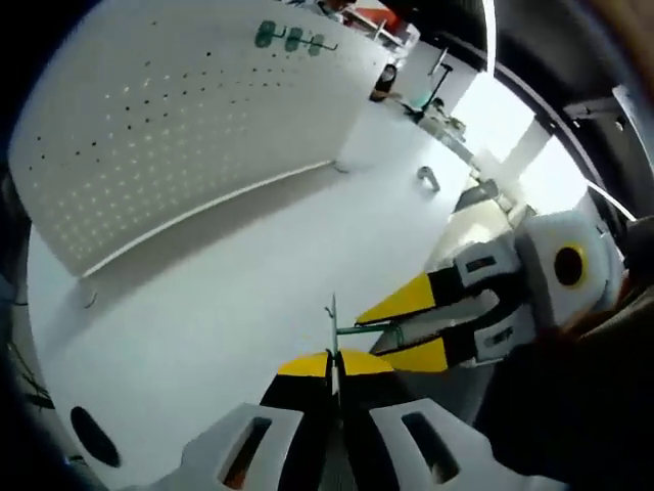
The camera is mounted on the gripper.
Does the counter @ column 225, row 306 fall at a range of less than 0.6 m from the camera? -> Yes
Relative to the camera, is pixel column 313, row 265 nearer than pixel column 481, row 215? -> Yes
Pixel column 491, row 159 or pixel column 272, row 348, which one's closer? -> pixel column 272, row 348
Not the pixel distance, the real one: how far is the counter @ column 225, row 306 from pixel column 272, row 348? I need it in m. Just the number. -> 0.090
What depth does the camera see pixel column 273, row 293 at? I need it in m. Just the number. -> 0.322
